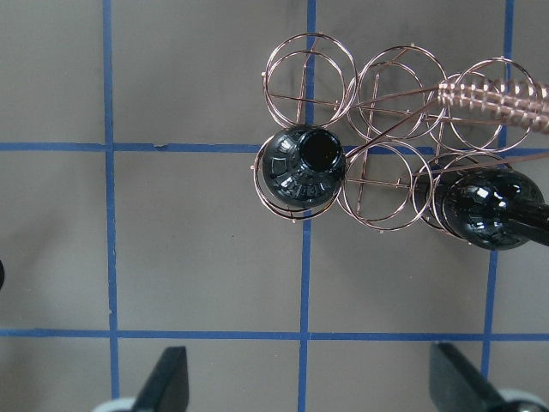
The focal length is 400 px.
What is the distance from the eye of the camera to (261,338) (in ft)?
1.68

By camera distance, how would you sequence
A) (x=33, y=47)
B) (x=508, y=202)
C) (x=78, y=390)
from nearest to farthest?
(x=508, y=202), (x=33, y=47), (x=78, y=390)

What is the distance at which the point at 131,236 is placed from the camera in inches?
19.55

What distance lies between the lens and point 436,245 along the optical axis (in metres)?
0.50

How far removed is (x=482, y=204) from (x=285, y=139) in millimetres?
172

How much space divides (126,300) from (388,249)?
33.9 centimetres

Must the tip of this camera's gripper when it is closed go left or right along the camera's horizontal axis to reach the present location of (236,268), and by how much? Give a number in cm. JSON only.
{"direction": "left", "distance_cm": 6.6}

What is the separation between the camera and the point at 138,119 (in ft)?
1.58

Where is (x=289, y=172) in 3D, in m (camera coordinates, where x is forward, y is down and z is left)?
(0.309, -0.024, -0.008)

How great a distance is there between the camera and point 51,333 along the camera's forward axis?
509 mm

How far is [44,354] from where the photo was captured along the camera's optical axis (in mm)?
512

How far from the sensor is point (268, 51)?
0.47 metres

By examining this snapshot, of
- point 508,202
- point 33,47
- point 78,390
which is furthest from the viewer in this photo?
point 78,390

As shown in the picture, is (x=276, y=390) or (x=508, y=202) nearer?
(x=508, y=202)

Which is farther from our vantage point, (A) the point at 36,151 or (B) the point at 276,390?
(B) the point at 276,390

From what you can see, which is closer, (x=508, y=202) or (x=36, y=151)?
(x=508, y=202)

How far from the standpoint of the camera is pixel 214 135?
0.48 meters

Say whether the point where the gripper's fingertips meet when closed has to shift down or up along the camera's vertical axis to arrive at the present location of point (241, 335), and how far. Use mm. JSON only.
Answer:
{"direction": "down", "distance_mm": 110}

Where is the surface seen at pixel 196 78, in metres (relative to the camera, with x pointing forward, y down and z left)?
(0.477, -0.150, 0.100)

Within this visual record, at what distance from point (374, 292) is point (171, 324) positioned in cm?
26.3

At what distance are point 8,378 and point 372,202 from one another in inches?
20.74

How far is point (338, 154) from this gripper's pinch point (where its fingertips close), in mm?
119

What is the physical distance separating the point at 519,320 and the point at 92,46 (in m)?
0.64

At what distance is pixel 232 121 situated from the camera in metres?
0.48

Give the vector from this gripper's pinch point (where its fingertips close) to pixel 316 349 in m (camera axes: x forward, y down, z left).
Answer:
(0.355, 0.130, -0.038)

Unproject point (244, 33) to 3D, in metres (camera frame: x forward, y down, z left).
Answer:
(0.472, -0.203, 0.041)

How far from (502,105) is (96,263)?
0.48 meters
